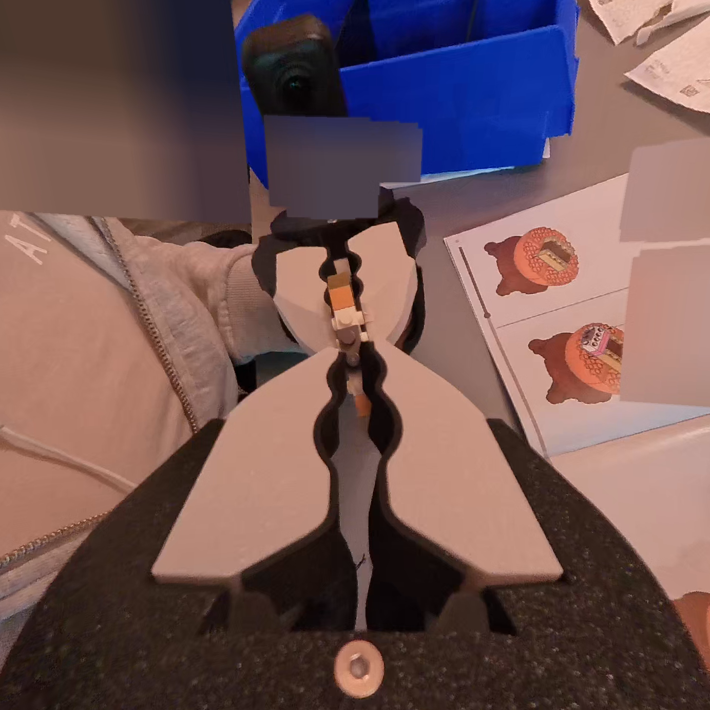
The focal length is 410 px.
The picture puts the spot at <572, 424> at a depth of 25 centimetres.
The depth of the blue parts bin at <456, 71> is 30 centimetres.
The grey desk at <603, 121> has a depth from the camera of 36 centimetres.
Looking through the camera, the spot at <139, 372> is about 25 centimetres away.
Relative to the camera, the spot at <129, 309> sits at a depth of 27 centimetres.
Of the spot at <586, 18> and the spot at <475, 505>, nearest the camera position is the spot at <475, 505>.
